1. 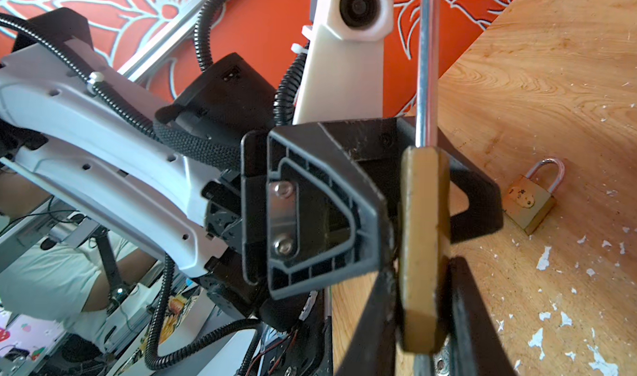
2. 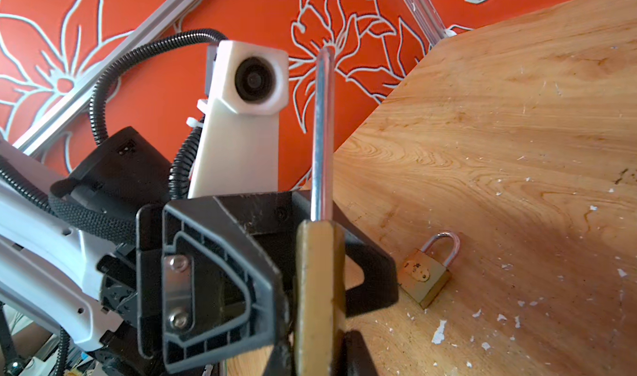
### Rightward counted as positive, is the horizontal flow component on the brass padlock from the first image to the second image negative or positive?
Negative.

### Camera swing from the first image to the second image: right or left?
Right.

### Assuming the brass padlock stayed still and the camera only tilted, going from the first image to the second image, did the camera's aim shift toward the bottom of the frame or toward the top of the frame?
Toward the top of the frame.

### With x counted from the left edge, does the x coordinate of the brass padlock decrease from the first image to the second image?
Yes.

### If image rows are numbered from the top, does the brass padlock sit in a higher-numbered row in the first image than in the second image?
No.

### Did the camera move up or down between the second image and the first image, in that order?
Down.

